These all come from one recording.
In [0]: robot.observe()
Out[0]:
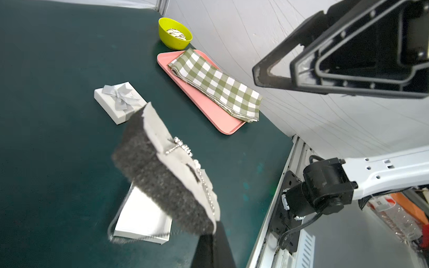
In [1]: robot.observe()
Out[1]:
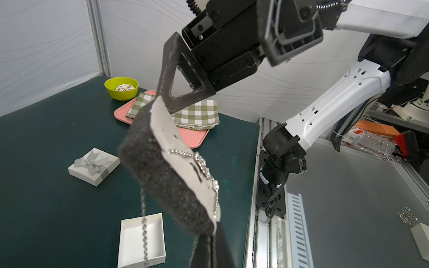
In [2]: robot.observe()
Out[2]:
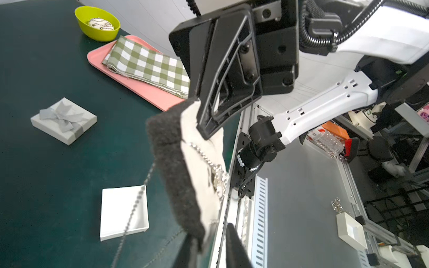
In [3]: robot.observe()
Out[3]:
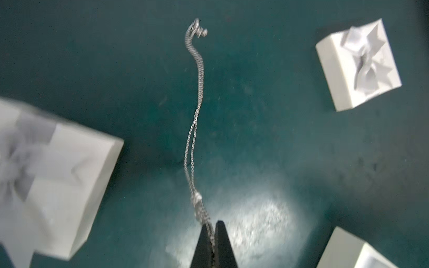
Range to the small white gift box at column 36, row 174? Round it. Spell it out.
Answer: eleven centimetres
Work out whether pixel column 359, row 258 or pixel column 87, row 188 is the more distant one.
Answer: pixel column 359, row 258
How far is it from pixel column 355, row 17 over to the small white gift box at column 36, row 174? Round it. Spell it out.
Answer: thirty-four centimetres
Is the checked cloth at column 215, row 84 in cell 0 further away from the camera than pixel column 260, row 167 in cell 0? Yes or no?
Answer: yes
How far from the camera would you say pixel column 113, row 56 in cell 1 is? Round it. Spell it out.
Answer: seventy-seven centimetres
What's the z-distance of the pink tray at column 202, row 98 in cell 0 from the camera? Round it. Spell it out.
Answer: fifty centimetres
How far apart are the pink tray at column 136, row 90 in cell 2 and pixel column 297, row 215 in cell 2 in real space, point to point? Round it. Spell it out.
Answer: fifty-six centimetres
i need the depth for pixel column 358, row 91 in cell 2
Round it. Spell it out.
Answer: thirty-six centimetres
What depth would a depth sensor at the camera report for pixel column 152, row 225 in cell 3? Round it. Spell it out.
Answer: fifteen centimetres
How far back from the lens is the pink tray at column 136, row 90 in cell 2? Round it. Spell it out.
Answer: forty-eight centimetres
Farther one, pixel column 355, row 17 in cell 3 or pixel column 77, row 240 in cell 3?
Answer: pixel column 355, row 17 in cell 3
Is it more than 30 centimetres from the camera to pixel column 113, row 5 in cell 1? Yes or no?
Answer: yes
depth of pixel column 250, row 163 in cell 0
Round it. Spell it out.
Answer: forty-six centimetres
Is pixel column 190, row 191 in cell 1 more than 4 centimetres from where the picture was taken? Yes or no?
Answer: yes
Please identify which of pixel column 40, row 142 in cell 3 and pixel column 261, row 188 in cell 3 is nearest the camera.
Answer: pixel column 40, row 142 in cell 3
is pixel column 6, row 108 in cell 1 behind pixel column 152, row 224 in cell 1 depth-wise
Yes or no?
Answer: yes
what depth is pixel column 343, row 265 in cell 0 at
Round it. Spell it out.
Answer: forty-one centimetres
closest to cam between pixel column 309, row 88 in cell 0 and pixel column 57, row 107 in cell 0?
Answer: pixel column 309, row 88 in cell 0
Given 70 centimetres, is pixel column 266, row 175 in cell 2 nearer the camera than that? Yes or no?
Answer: yes
